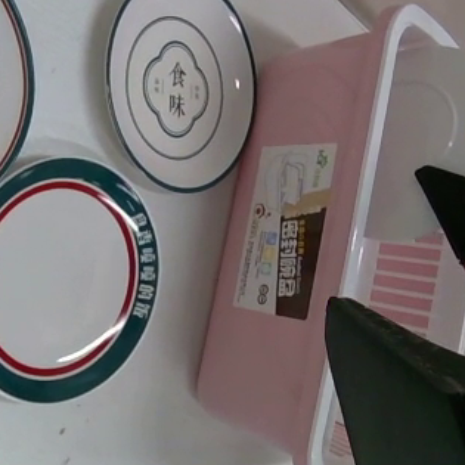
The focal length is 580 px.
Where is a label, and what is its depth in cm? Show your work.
Location: (294, 176)
Edge pixels: (269, 313), (301, 146)
Span in pixels = √((301 - 269)² + (313 - 146)²) = 170 px
True span ≈ 14.7 cm
Depth = focal length · true span / span in pixels = 580 · 14.7 / 170 = 50.2 cm
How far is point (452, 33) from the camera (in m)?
0.714
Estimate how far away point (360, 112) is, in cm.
45.0
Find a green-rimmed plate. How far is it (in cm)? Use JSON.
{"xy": [58, 253], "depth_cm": 42.0}
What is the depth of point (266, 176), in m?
0.524
